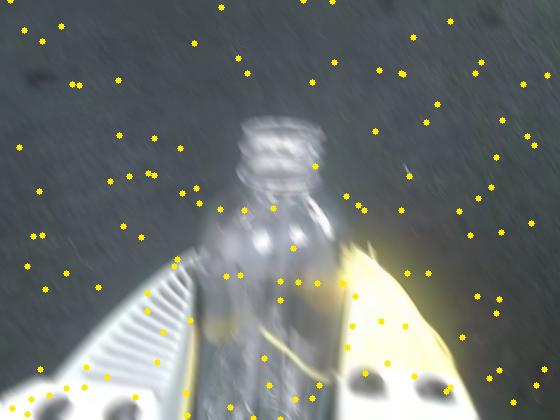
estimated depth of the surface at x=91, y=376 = 81 mm
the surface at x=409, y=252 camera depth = 232 mm
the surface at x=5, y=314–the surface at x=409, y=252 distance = 228 mm
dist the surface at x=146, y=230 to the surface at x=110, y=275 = 32 mm
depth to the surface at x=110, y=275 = 220 mm
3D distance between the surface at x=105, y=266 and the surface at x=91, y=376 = 151 mm
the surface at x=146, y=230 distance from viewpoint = 221 mm
